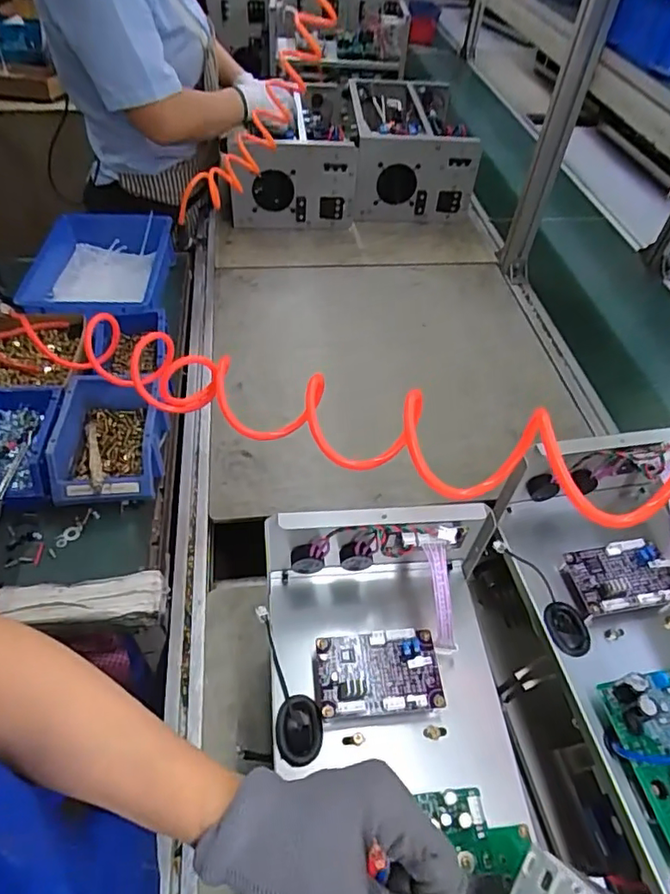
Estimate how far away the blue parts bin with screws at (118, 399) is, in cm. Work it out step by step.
Edge pixels: (96, 375), (96, 502)
Physical span ≈ 17.1 cm
Apparent span = 502 - 375 = 127 px
Focal length ≈ 550 px
Distance from the camera = focal length · physical span / apparent span = 550 · 17.1 / 127 = 74.1 cm
